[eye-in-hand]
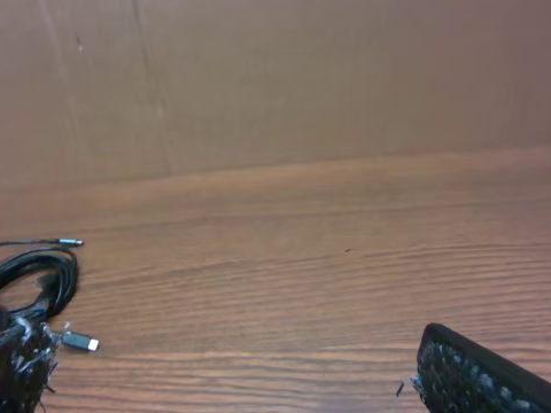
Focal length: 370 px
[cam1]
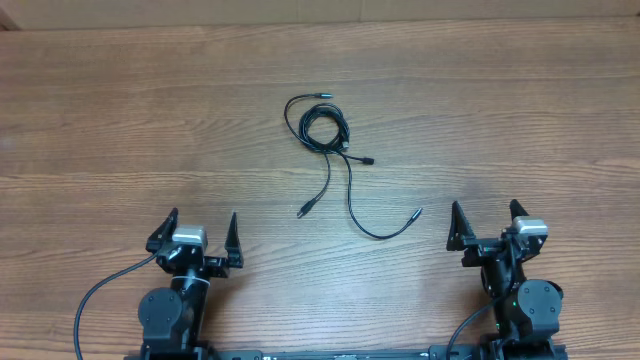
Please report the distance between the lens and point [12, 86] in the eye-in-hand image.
0.558 metres
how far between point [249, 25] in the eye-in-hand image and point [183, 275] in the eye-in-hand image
0.372 metres
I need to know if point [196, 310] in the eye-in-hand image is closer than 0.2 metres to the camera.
no
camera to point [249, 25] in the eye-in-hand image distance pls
0.537 metres
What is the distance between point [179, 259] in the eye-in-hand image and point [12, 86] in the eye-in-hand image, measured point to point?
0.429 metres
